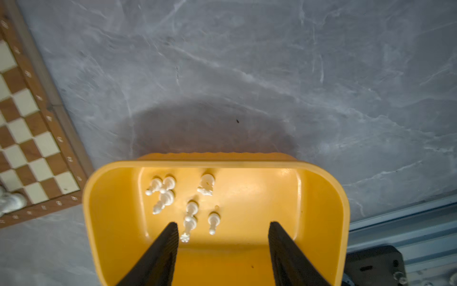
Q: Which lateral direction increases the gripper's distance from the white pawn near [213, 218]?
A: Right
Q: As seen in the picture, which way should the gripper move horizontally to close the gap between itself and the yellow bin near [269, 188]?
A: Right
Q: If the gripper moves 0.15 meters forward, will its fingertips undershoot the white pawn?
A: No
